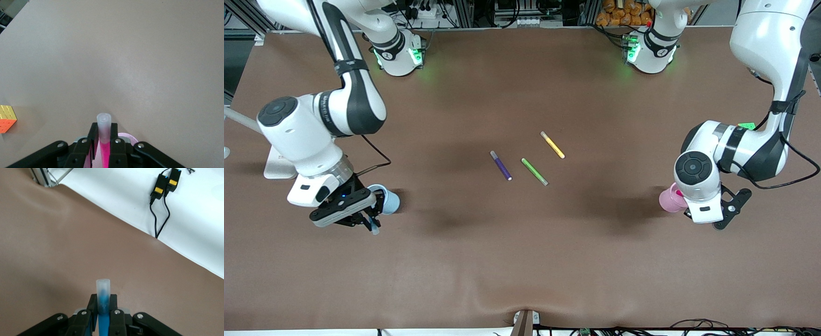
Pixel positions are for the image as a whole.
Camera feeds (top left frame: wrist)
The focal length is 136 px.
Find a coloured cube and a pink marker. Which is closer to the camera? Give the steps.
Coloured cube: pixel (7, 119), depth ≈ 38.5 cm
Pink marker: pixel (104, 123), depth ≈ 14.6 cm
Depths: 14.6 < 38.5
Answer: pink marker
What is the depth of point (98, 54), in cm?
36.1
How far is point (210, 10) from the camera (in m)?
0.286
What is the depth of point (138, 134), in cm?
27.8
